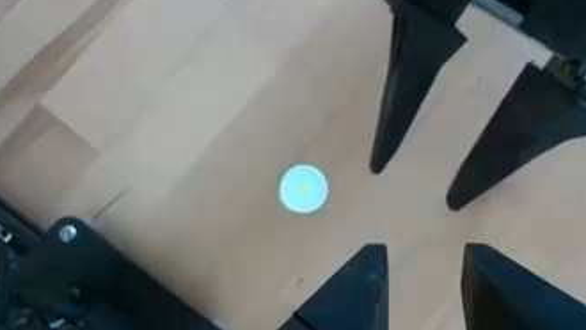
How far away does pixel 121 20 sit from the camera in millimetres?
370

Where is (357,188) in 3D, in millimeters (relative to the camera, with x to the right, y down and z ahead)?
(44, 16, 382)

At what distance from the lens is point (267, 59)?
375 mm

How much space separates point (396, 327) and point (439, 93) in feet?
0.533

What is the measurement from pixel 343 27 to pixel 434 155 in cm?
10.4

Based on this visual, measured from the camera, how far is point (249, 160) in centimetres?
37.8

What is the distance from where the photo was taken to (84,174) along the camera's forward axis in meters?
0.373

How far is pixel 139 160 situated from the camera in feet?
1.228

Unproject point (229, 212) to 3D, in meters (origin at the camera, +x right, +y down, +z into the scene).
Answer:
(-0.039, 0.030, 0.378)

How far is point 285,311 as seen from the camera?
15.09 inches

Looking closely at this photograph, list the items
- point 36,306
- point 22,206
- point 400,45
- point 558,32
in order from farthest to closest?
point 22,206, point 36,306, point 400,45, point 558,32

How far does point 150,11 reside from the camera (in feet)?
1.215

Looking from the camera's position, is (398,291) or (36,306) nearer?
(36,306)

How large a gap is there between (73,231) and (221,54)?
0.138 metres

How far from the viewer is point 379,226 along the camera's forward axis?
1.257ft

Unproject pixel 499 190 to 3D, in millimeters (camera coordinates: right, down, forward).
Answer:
(144, 18, 386)

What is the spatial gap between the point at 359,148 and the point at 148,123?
13.5cm

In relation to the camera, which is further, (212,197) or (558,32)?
(212,197)

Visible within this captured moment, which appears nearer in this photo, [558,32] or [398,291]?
[558,32]

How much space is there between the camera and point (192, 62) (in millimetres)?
373

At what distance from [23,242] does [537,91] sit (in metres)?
0.295

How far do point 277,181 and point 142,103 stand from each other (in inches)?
3.81

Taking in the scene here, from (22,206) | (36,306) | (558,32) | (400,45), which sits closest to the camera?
(558,32)
